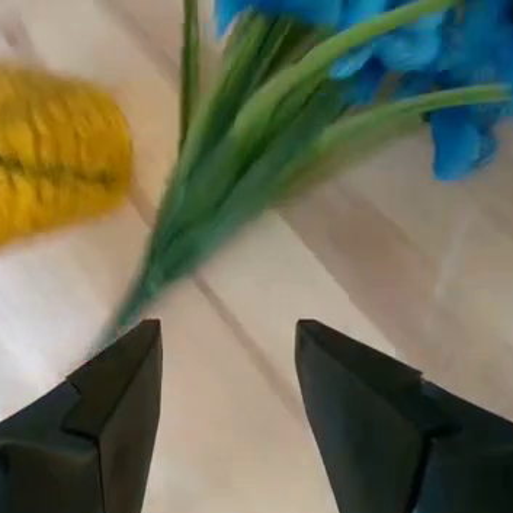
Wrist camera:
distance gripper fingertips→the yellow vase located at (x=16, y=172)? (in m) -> About 0.087 m straight-line.
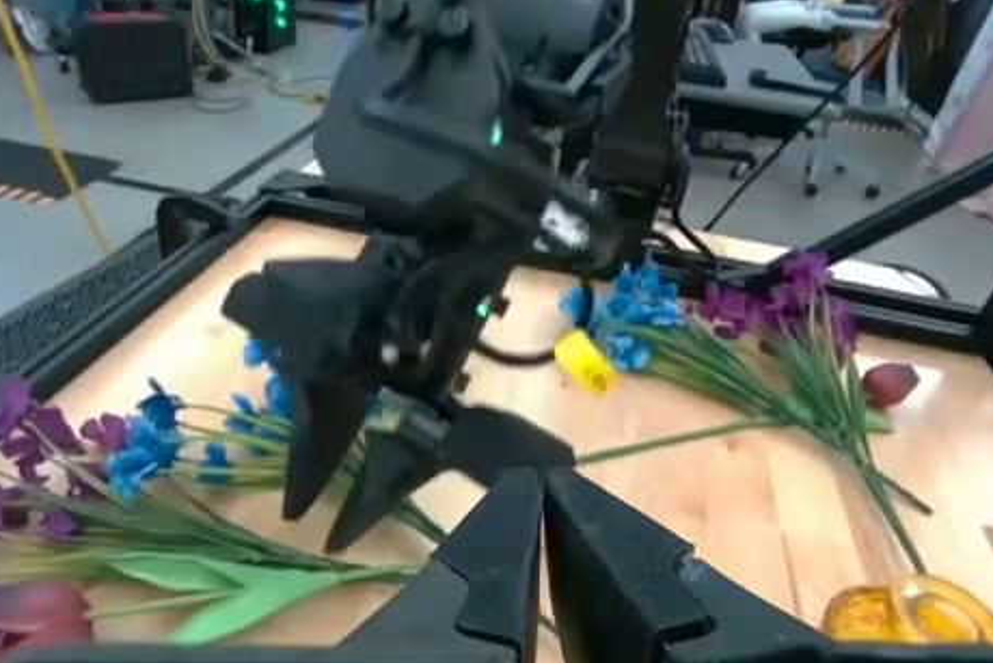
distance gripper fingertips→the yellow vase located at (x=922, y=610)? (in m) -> About 0.250 m straight-line.
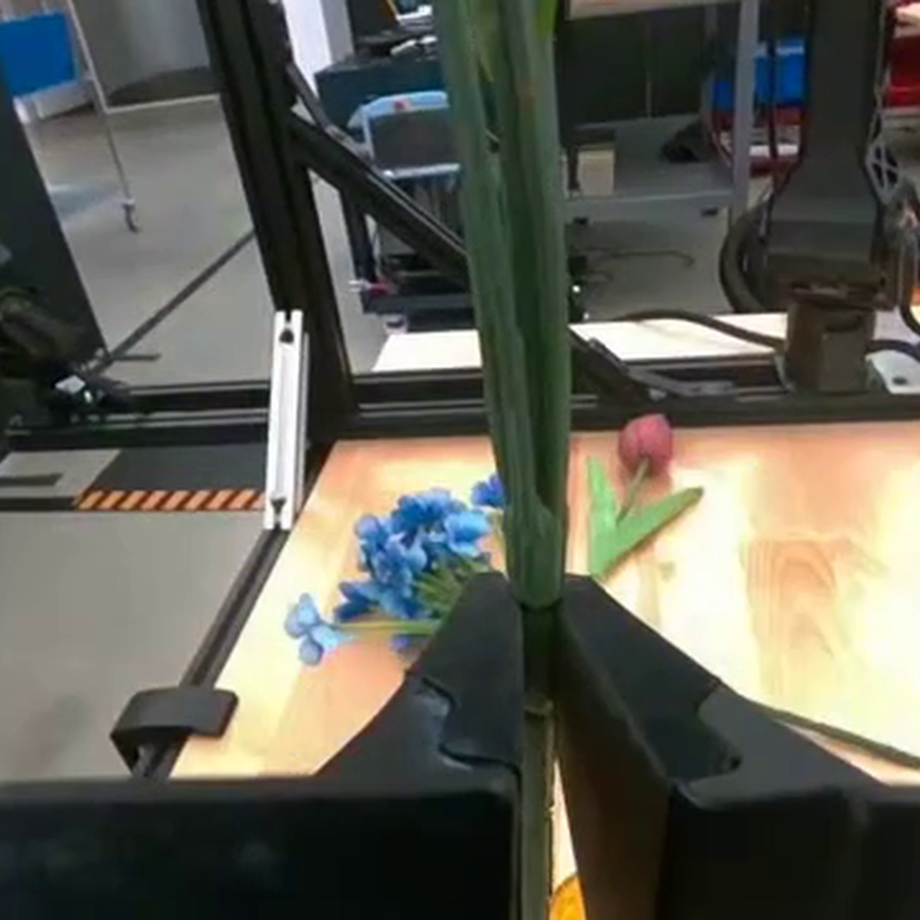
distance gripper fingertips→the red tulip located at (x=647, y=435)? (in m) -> About 0.438 m straight-line.
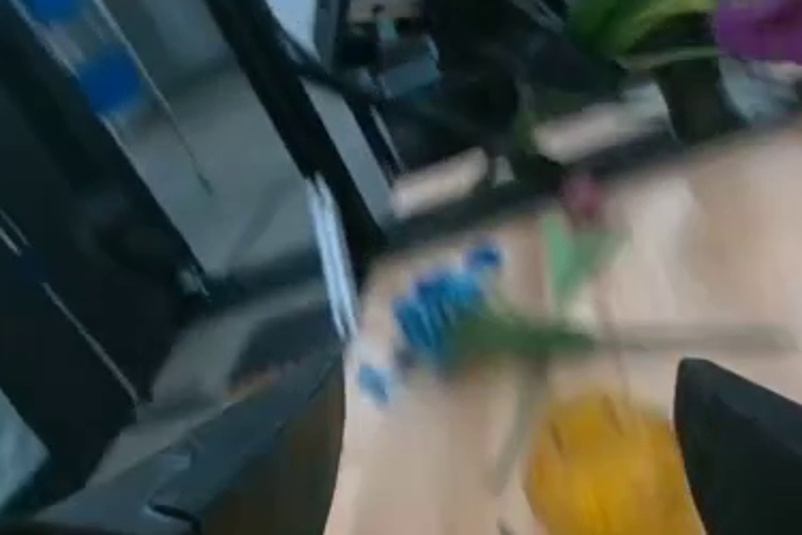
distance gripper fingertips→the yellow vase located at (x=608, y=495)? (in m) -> About 0.195 m straight-line.
